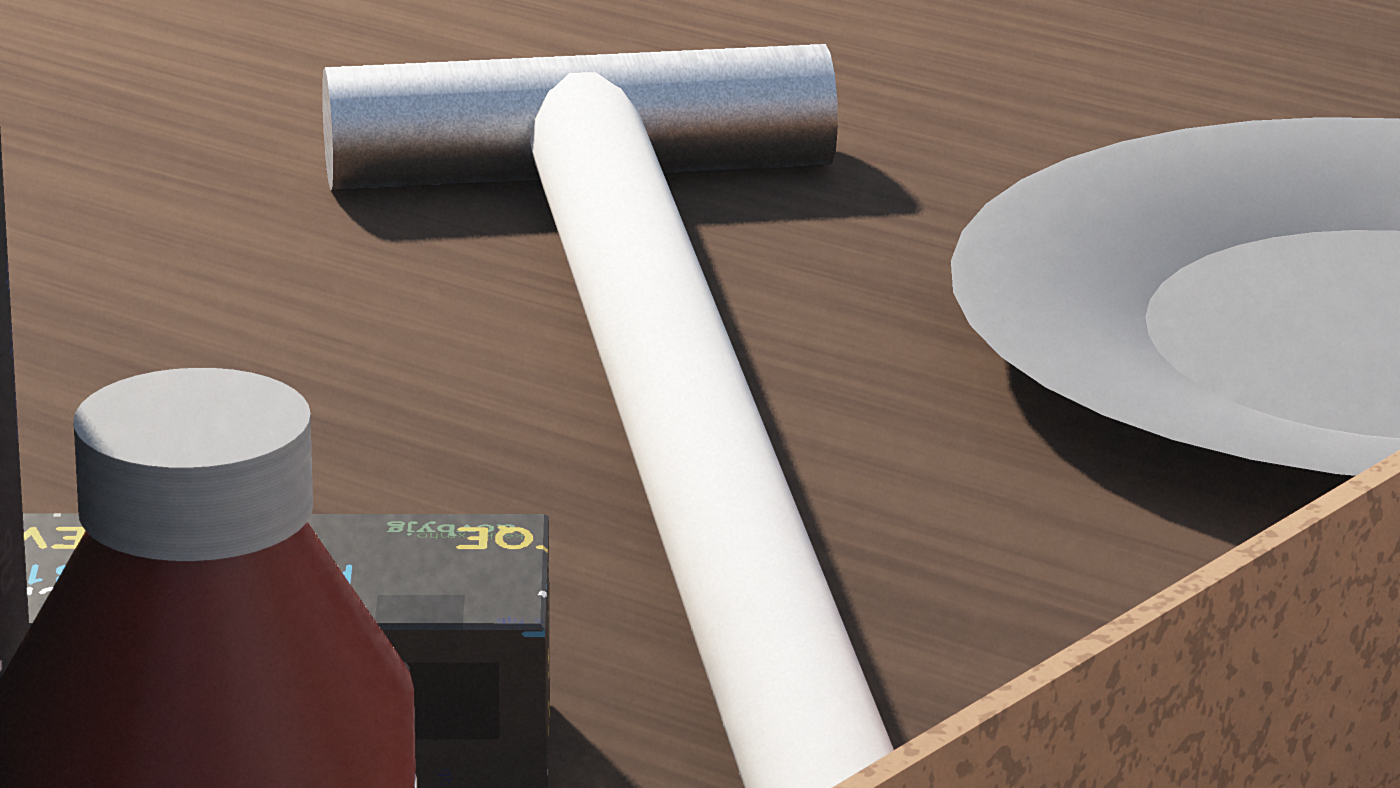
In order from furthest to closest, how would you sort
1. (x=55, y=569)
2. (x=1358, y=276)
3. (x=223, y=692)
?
(x=1358, y=276)
(x=55, y=569)
(x=223, y=692)

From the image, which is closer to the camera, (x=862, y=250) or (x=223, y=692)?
(x=223, y=692)

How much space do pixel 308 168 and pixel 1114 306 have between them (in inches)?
7.54

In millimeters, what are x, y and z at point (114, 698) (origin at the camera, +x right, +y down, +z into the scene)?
(-74, 38, 582)

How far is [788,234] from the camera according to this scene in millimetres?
985

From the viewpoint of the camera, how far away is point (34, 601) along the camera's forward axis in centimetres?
74.8

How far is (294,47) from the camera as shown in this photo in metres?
1.086

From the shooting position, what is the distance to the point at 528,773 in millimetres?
754

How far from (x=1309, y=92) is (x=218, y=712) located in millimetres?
535

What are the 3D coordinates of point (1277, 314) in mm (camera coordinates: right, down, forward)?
(117, -16, 939)

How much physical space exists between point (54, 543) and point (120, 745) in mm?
190

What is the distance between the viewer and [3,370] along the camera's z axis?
24.20 inches

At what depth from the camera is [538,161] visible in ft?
3.228

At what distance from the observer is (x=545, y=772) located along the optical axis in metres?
0.754

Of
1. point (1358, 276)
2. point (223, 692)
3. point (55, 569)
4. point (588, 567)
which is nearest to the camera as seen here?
point (223, 692)

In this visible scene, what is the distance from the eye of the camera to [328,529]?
0.773m

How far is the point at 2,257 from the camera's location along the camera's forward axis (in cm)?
61.0

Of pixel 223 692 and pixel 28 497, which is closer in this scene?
pixel 223 692

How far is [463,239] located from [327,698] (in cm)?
40.0

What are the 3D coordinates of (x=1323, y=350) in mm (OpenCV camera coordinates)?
(125, -9, 923)

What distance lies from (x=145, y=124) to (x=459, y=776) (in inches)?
12.72

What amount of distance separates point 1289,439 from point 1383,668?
0.487 feet
